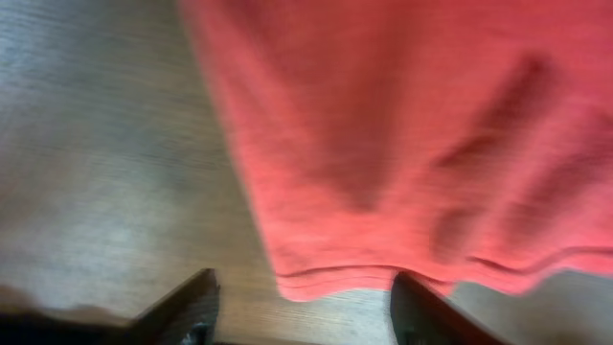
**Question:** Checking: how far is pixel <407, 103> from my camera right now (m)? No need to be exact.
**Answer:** 0.08 meters.

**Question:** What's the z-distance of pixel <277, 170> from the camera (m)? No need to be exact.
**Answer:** 0.09 meters.

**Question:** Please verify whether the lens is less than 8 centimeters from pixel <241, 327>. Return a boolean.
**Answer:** False

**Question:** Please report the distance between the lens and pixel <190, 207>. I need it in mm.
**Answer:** 108 millimeters.

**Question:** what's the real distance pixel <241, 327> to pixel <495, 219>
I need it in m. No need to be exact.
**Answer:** 0.14 meters.

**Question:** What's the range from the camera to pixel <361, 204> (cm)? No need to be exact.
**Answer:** 10 centimeters.

